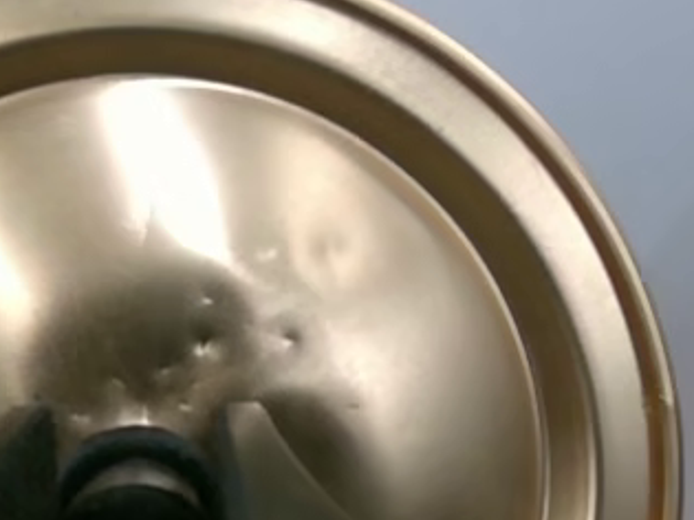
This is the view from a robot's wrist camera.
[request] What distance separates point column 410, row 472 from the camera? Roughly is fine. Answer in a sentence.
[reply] That's 16 centimeters.
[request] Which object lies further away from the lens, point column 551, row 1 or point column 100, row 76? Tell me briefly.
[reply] Point column 551, row 1, I'd say.
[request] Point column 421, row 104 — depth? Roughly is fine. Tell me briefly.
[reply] Approximately 15 centimeters.
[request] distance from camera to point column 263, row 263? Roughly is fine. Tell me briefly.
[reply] About 15 centimeters.
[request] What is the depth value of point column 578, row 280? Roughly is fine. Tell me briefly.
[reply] 16 centimeters or so.
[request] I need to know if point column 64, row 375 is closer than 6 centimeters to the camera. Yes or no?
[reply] no
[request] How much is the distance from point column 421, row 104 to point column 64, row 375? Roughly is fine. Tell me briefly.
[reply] ~8 centimeters
